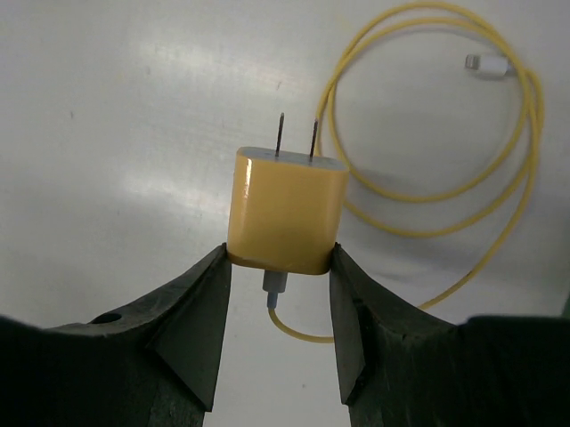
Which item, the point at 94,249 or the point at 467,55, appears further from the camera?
the point at 94,249

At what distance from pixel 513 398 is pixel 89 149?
0.869 ft

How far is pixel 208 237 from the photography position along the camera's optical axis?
0.23m

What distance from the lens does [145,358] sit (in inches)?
2.52

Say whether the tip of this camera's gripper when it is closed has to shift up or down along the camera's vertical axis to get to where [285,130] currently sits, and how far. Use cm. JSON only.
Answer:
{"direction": "up", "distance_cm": 6.7}

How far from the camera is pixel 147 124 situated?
224 millimetres

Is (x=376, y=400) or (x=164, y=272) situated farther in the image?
(x=164, y=272)

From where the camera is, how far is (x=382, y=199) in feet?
0.68

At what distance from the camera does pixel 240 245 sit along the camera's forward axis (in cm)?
13.0

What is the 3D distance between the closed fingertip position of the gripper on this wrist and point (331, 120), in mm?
94

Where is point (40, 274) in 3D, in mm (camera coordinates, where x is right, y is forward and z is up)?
(-194, 267, -49)

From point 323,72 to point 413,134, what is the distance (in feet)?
0.20

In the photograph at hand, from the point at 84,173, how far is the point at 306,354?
0.20m

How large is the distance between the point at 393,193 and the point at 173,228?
0.477ft

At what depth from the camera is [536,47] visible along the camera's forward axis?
17.7cm

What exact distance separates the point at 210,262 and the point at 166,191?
0.420 ft

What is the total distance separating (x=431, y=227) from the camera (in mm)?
207

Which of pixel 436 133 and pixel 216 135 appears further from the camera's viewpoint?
pixel 216 135

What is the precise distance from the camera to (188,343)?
0.09 m

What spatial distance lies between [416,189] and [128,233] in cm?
19.4

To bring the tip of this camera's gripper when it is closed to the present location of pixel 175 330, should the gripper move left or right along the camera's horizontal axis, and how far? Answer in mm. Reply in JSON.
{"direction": "left", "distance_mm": 21}

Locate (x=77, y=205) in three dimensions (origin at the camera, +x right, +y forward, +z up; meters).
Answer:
(-0.152, 0.247, 0.005)

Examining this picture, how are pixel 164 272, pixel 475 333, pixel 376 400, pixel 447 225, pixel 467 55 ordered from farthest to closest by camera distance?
pixel 164 272
pixel 447 225
pixel 467 55
pixel 376 400
pixel 475 333

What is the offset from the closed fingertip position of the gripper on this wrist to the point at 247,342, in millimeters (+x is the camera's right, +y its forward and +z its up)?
(-26, 98, -74)

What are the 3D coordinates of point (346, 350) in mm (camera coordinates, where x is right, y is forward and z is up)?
(15, 98, -39)

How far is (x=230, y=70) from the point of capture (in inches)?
8.15

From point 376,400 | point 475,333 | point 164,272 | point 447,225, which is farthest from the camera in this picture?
point 164,272
